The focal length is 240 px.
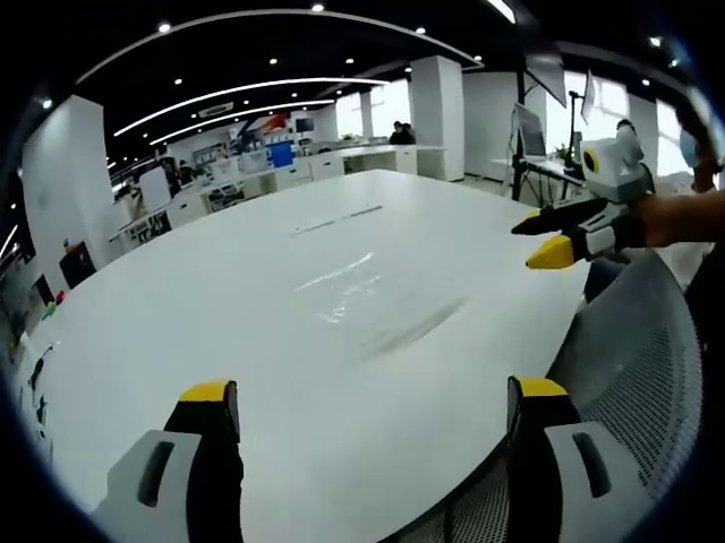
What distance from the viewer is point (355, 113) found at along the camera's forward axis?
597.9 cm

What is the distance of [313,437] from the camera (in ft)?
0.60

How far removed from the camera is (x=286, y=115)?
5741 millimetres

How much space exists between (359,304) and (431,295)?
0.11 m

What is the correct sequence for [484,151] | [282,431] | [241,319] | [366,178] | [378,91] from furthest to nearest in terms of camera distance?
[378,91], [484,151], [366,178], [241,319], [282,431]

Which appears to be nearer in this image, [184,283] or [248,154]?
[184,283]

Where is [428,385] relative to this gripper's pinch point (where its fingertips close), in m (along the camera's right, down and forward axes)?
(0.065, 0.067, 0.101)

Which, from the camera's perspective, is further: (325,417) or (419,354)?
(419,354)

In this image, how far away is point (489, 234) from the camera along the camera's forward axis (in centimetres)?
51.7

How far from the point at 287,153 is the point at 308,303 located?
2572mm

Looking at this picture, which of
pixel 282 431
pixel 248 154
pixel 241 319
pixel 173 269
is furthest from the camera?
pixel 248 154

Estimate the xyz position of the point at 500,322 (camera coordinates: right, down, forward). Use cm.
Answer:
(17.8, 6.8, 28.7)

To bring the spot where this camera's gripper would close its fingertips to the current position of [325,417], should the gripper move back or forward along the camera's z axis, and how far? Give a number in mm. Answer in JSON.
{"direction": "forward", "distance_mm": 76}

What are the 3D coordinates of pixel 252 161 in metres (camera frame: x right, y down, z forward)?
(-1.301, -1.245, 2.236)

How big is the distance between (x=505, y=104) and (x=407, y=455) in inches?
214.93

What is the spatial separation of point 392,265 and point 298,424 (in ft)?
1.00

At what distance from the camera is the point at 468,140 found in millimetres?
4318

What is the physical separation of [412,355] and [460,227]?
0.40 m

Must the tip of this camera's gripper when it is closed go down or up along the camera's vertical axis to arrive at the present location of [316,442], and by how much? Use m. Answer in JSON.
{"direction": "down", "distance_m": 0.106}

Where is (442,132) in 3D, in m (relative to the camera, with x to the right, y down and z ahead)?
(1.361, -2.599, 3.757)

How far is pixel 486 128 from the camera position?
388.9 centimetres

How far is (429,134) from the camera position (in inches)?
156.40

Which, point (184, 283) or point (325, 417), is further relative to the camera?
point (184, 283)

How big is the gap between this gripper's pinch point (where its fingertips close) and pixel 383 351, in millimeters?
153

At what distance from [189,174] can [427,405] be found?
6.15m

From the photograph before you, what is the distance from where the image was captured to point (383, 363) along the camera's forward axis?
0.26 meters

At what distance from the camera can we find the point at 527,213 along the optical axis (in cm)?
65.5
